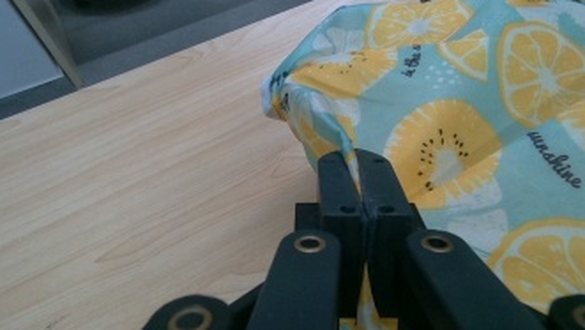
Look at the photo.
### From the camera, how far is the spot at pixel column 101, row 7? Roughly is fine.
64 inches

### How far off is the spot at pixel column 467, row 136 from whoever took this picture? Roughly is fine.
5 inches

### For this image, determine the depth of the spot at pixel column 71, row 143. Roughly is fine.
13 inches

